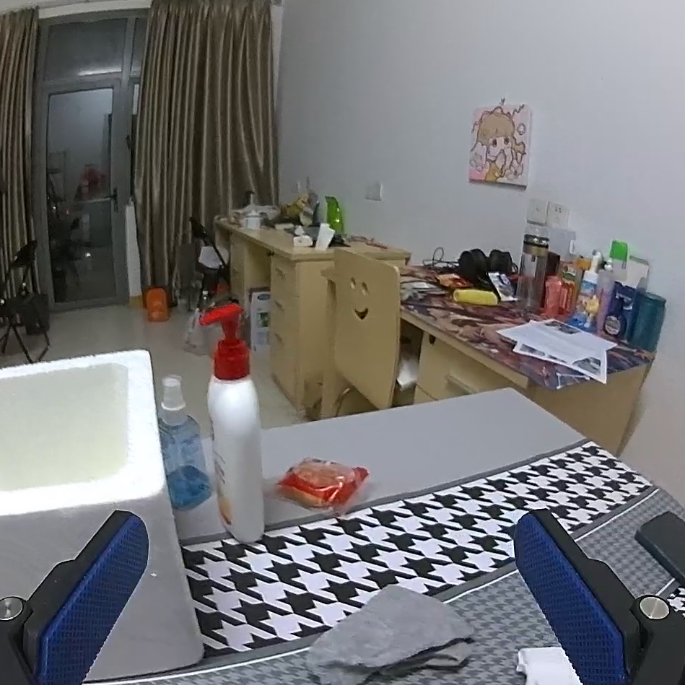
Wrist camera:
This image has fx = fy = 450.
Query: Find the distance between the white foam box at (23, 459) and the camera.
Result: 29.7 cm
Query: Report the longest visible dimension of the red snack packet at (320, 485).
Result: 7.5 cm
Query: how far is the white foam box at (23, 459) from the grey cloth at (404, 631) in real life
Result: 32.0 cm
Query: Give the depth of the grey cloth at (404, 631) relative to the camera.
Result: 26.3 cm
